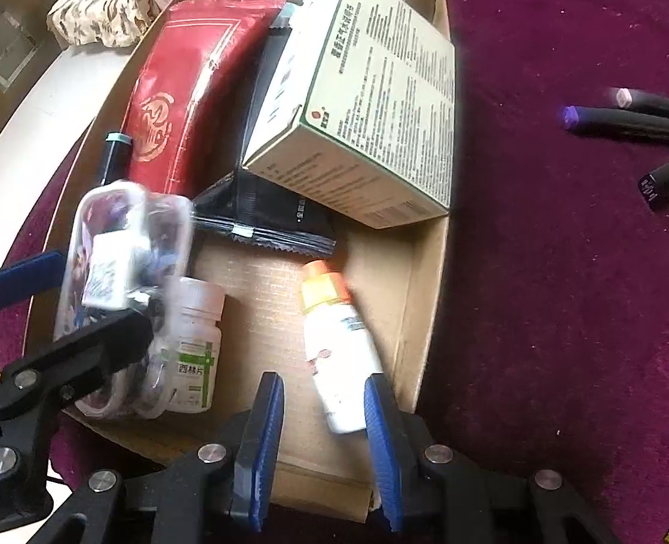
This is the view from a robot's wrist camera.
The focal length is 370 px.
Operator: What's the z-distance of pixel (338, 315) from the camera, in inches?
Robot: 4.7
Operator: Estimate depth: pixel (360, 509). (in inches)
Robot: 4.4
Operator: Estimate the distance from the camera to pixel (570, 179). (in inches)
Robot: 6.8
Operator: I want the one farther from the camera, pixel (509, 318) or pixel (426, 499).
Robot: pixel (509, 318)
Operator: Depth check: which is nearer the camera, pixel (415, 218) or pixel (348, 339)?
Robot: pixel (348, 339)
